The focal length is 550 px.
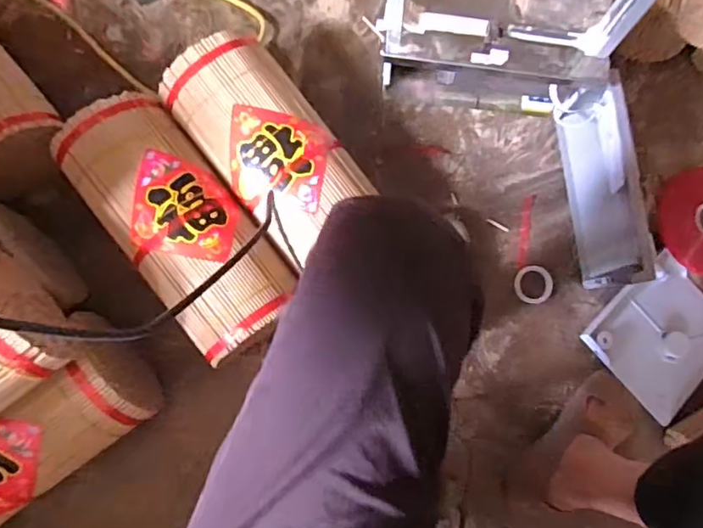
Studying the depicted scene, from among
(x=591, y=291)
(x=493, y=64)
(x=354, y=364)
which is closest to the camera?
(x=354, y=364)

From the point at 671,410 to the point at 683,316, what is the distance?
13.2cm

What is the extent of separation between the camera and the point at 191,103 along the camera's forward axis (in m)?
0.685

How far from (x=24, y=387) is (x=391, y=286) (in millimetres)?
465

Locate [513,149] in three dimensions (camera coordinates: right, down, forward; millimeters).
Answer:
(236, -164, 757)

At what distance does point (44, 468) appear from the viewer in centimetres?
67.5

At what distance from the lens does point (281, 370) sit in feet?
1.038

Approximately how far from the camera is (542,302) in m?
0.729

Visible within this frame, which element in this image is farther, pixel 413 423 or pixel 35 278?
pixel 35 278

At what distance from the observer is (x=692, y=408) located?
692mm

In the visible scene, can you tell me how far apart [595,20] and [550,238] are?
11.21 inches

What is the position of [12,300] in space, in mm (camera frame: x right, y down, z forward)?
(-334, 36, 612)

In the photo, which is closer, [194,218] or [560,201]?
[194,218]

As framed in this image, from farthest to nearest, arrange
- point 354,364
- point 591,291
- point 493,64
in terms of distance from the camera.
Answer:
1. point 591,291
2. point 493,64
3. point 354,364

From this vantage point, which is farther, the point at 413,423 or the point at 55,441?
the point at 55,441

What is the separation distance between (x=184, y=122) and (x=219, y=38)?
0.110 metres

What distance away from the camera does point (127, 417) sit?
669 mm

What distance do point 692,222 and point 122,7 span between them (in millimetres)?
859

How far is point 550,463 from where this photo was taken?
2.155 feet

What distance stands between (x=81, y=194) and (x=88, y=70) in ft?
0.669

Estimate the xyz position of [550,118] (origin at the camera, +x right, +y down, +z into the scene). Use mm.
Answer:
(291, -211, 752)

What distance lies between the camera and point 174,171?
26.26 inches

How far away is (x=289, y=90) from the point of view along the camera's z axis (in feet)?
2.263
